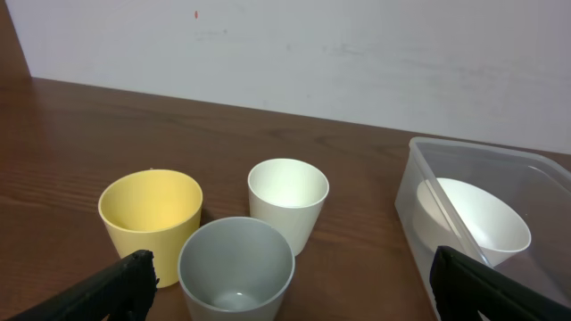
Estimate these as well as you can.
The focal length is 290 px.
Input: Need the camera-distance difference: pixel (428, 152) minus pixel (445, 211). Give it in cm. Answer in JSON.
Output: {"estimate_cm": 8.8}
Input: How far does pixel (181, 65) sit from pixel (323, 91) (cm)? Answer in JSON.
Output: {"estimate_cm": 28.7}
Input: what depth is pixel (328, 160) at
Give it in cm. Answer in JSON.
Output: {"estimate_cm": 47.6}
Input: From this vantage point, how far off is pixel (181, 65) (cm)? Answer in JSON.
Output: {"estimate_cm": 57.3}
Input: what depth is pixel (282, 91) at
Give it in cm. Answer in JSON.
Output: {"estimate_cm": 58.9}
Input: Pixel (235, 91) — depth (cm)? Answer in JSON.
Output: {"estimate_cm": 59.5}
